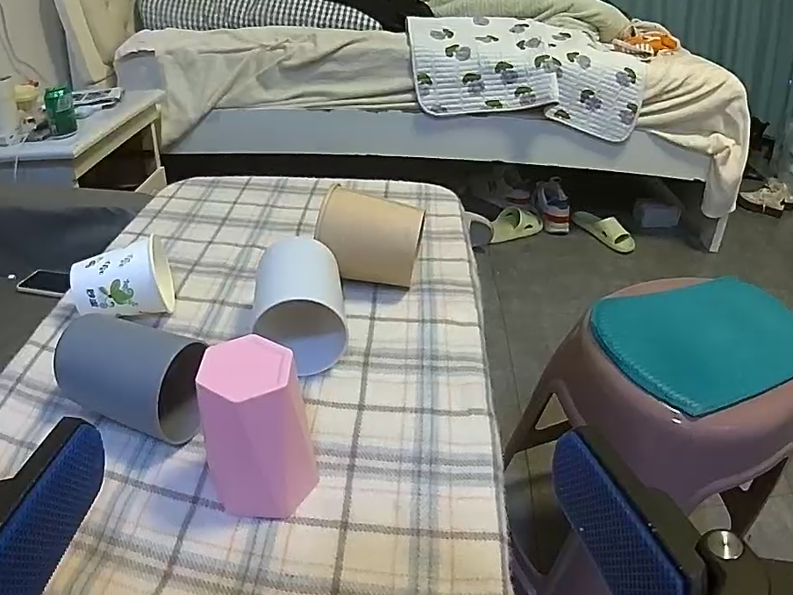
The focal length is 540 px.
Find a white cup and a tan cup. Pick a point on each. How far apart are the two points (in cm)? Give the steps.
White cup: pixel (299, 304), depth ≈ 38.4 cm
Tan cup: pixel (374, 234), depth ≈ 45.9 cm
Offset in the image plane ≈ 8.0 cm
Depth offset = 45.9 - 38.4 = 7.5 cm
Straight-line distance = sqrt(offset in the image plane^2 + depth offset^2) = sqrt(8.0^2 + 7.5^2) = 11.0 cm
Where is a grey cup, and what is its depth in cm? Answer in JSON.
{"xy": [128, 375], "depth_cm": 31.5}
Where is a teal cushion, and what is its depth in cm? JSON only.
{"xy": [682, 382], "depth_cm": 42.5}
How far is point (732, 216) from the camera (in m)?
1.735
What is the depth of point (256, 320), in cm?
37.4
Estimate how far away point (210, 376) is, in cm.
26.5
